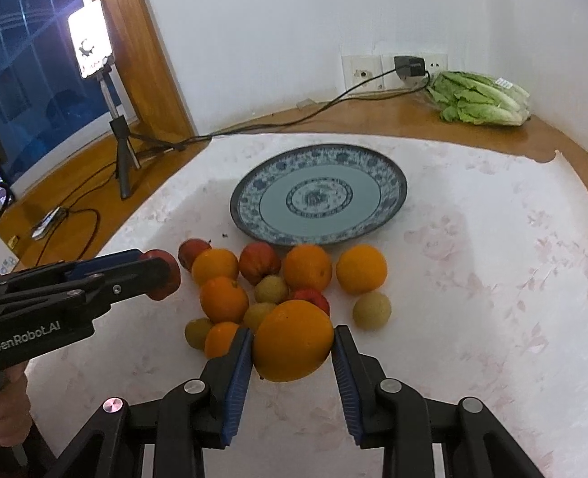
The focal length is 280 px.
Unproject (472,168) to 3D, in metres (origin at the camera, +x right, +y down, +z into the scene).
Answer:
(0.210, -0.088, 0.275)

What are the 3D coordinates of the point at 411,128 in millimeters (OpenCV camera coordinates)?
(183, -177, 388)

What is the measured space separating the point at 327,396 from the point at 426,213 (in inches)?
7.19

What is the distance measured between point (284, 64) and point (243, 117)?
140 millimetres

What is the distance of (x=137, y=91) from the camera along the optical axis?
0.427 m

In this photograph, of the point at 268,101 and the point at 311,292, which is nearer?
the point at 311,292

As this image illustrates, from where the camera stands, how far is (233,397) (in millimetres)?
71

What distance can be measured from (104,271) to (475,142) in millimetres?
454

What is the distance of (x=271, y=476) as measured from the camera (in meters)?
0.114

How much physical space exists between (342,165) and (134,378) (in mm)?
298

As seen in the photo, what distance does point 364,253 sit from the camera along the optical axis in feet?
0.599

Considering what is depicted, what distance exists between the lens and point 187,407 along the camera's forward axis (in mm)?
60

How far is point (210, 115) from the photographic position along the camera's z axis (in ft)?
1.700

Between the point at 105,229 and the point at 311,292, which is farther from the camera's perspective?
the point at 105,229

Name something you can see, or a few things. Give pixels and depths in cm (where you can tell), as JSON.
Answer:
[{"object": "small tripod", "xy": [122, 158], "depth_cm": 41.9}, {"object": "cable", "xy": [272, 125]}, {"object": "blue-patterned plate", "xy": [319, 196], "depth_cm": 27.8}]

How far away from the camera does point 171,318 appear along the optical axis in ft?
0.682

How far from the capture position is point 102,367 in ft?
0.593

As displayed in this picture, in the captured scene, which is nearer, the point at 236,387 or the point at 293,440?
the point at 236,387
